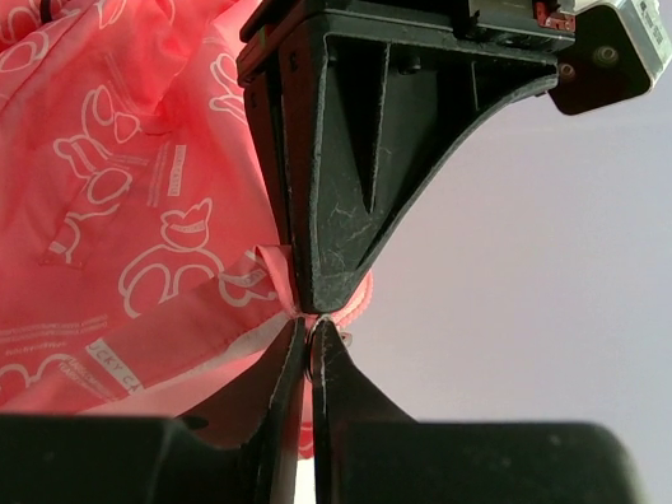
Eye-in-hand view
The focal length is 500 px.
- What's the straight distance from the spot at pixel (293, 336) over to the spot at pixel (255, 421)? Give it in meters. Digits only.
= 0.052
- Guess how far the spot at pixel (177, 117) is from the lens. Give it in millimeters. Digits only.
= 277
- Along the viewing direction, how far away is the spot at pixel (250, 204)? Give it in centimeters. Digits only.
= 23.2
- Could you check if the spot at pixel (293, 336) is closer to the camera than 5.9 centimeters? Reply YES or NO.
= NO
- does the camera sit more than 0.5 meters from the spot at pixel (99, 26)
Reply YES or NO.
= NO
